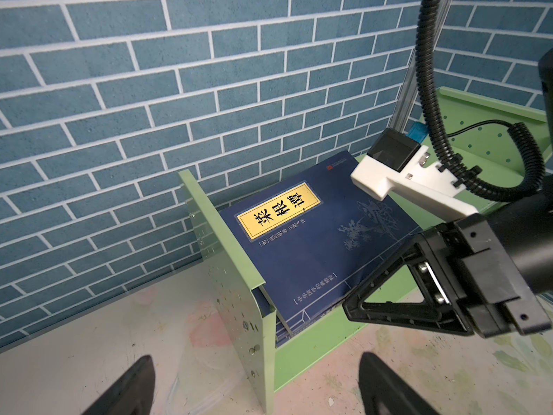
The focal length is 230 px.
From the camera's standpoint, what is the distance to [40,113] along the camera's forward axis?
32.0 cm

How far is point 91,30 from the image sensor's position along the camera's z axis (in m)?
0.32

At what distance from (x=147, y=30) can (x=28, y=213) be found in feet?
1.11

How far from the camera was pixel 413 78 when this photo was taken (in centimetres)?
71.9

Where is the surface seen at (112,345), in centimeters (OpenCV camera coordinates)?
(-35.1, 27.4, 45.1)

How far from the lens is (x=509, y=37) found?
56.8cm

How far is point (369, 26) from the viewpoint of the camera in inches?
22.61

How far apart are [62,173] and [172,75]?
0.24 m

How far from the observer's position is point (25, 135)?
1.051 ft

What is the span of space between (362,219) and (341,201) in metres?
0.03

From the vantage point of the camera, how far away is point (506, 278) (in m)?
0.14

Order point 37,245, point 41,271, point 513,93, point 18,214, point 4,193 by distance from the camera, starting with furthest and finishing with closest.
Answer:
point 513,93 → point 41,271 → point 37,245 → point 18,214 → point 4,193

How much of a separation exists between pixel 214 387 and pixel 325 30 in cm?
68.8

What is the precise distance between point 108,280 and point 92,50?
434mm

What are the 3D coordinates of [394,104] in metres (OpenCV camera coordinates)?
(0.349, -0.282, 0.770)

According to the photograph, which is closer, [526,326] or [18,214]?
[526,326]

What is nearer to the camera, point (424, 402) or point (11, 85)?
point (424, 402)

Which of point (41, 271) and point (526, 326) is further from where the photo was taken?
point (41, 271)

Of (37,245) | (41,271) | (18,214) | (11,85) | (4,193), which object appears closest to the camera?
(11,85)

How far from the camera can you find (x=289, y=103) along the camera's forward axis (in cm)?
55.4

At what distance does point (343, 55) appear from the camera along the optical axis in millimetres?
573

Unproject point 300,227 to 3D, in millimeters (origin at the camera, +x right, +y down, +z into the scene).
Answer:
(23, 21, 249)

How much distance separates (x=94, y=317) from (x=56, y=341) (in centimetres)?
8.0
